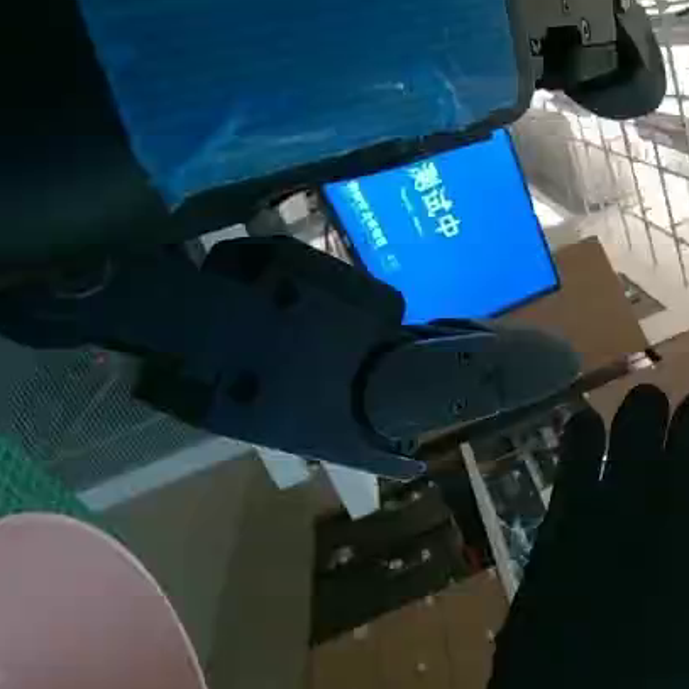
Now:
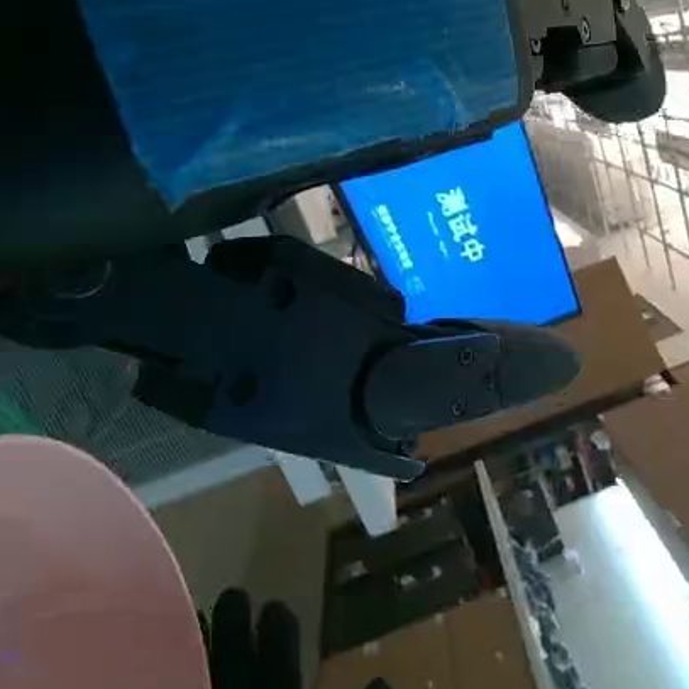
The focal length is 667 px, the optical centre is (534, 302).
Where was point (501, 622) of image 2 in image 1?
[492, 601]
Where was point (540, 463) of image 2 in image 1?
[527, 443]
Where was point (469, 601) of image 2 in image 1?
[459, 582]
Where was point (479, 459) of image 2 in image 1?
[465, 442]
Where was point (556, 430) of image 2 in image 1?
[541, 411]
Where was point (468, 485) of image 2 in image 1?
[454, 467]
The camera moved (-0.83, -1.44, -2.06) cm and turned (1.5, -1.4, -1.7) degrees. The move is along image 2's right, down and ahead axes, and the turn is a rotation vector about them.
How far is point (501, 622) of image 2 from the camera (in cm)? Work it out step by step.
Same point in image 1: (492, 601)
Lens distortion: small
With the camera's turn undone = (492, 601) rotated by (-1.5, 1.4, 1.7) degrees = (499, 621)
Parallax in x = 499 − 501 = -2 px, too small to triangulate
Estimated depth ≈ 271.0 cm
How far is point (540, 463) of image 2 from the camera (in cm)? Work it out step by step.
Same point in image 1: (527, 443)
Lens distortion: small
With the camera's turn undone = (527, 443) rotated by (-1.5, 1.4, 1.7) degrees = (539, 461)
Parallax in y = 461 − 463 = -2 px, too small to triangulate
Estimated depth ≈ 363.3 cm
